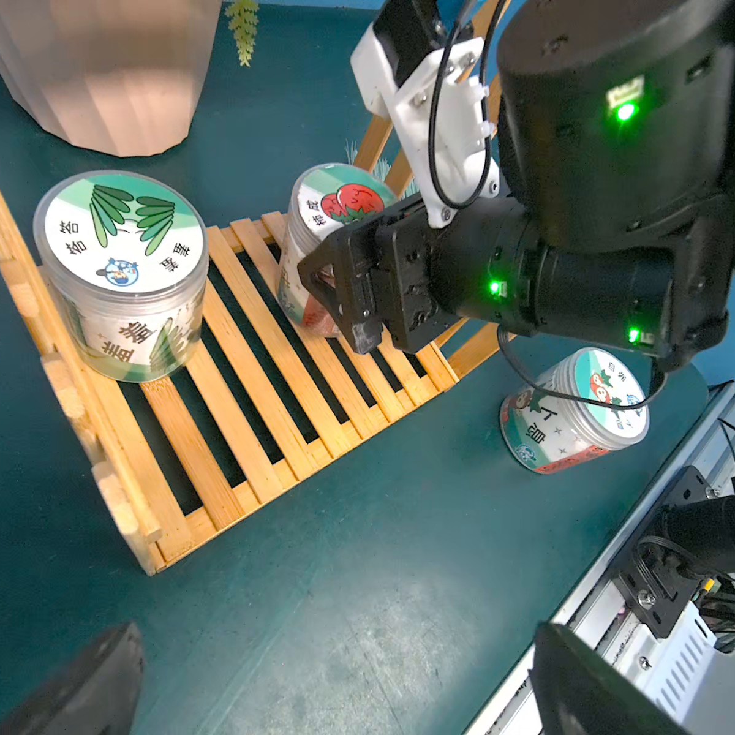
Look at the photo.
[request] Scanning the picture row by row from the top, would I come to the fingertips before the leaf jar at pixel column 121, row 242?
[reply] no
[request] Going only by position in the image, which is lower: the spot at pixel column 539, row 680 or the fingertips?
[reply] the spot at pixel column 539, row 680
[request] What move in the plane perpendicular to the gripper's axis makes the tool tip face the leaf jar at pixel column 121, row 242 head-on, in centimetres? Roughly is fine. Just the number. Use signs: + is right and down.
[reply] [-11, -6]
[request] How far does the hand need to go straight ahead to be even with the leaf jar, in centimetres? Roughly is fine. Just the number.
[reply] 16
